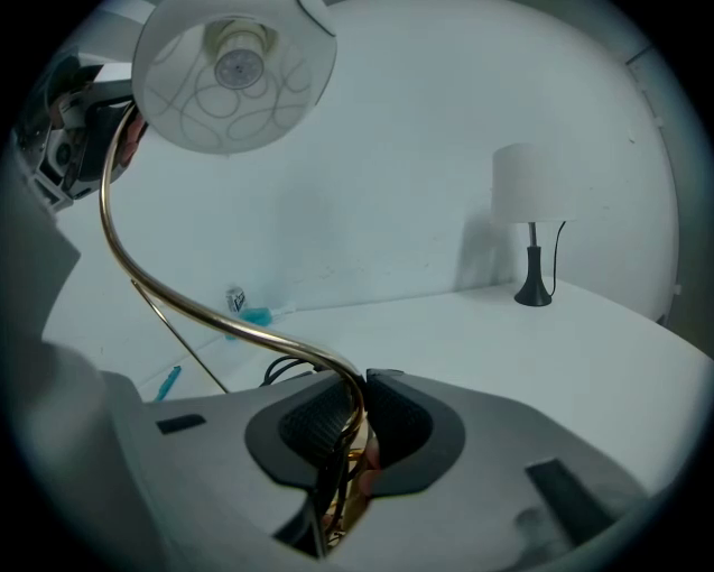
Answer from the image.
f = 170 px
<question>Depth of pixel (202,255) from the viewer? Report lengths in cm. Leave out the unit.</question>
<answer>49</answer>
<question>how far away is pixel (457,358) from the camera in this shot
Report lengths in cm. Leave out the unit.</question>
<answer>24</answer>
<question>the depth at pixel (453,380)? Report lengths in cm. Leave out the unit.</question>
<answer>20</answer>
